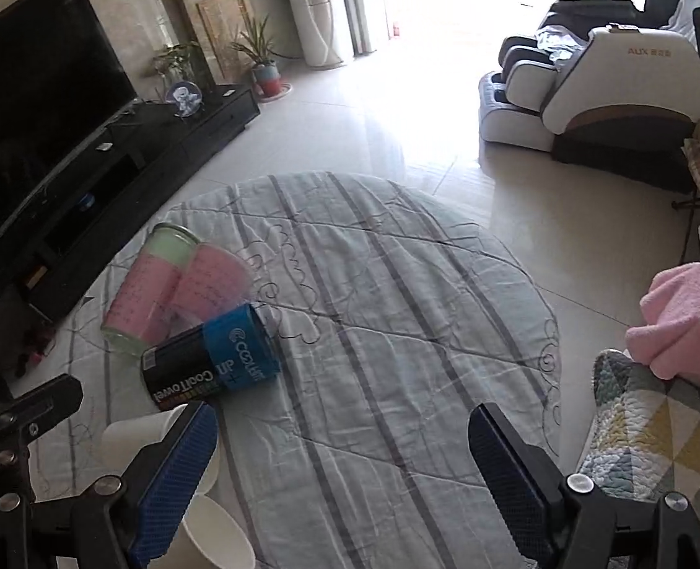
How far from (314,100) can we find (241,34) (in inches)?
27.47

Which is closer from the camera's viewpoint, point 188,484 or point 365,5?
point 188,484

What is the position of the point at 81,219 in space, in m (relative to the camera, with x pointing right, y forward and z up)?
(-1.224, 1.421, 0.318)

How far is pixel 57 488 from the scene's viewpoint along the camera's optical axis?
27.4 cm

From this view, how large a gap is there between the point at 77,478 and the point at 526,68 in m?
1.78

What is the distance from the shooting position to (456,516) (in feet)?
0.77

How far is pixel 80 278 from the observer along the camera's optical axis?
4.648 ft

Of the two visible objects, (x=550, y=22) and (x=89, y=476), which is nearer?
(x=89, y=476)

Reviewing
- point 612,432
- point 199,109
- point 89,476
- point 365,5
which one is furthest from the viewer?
point 365,5

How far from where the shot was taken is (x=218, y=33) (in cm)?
186.5

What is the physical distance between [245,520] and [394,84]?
93.46 inches

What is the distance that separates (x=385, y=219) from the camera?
41.4 centimetres

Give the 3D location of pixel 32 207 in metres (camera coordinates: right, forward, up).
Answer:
(-1.458, 1.287, 0.387)

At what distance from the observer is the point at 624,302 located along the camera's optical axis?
42.09 inches

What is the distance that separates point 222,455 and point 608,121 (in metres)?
1.70

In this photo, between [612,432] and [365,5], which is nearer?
[612,432]

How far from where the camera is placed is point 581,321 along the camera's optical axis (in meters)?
1.06

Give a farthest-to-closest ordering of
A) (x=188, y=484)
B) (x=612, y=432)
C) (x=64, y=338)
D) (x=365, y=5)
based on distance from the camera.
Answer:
1. (x=365, y=5)
2. (x=612, y=432)
3. (x=64, y=338)
4. (x=188, y=484)

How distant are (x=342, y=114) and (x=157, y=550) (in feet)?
7.03

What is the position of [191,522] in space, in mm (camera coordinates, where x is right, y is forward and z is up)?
(-107, 205, -160)

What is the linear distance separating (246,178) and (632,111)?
1.76 metres

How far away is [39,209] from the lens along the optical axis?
128.3 centimetres

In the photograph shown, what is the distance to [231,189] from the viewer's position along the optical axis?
495mm
